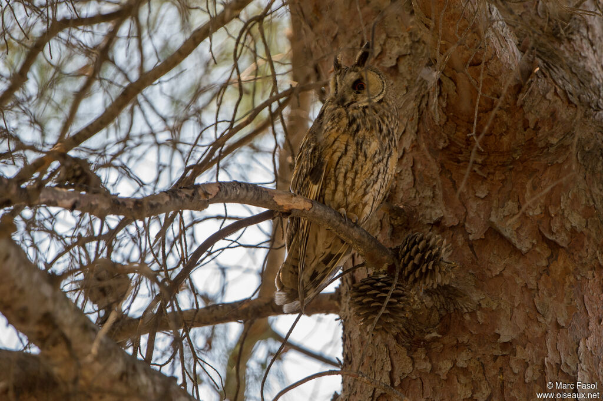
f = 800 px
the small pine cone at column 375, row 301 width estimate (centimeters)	6.7
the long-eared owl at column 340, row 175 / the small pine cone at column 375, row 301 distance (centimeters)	20.7
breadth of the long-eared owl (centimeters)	13.3
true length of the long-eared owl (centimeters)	38.1
